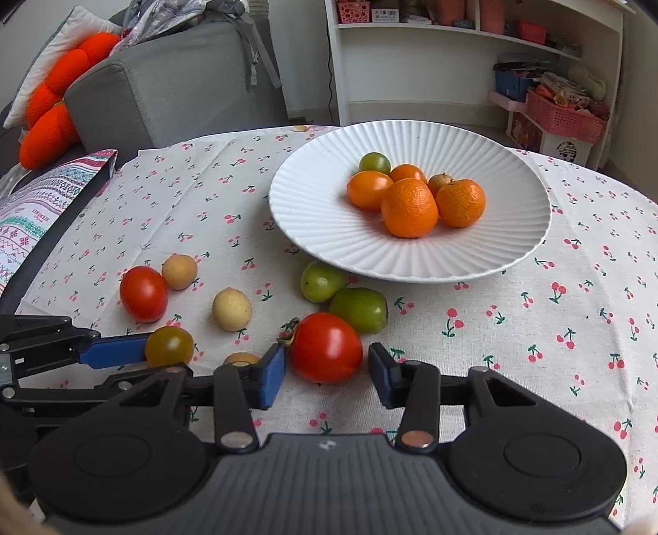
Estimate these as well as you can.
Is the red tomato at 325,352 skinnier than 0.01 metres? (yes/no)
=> no
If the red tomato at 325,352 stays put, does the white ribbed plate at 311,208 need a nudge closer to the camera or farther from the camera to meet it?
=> closer
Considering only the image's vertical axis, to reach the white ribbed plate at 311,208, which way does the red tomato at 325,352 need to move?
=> up
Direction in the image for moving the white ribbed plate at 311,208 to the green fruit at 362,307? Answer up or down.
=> down
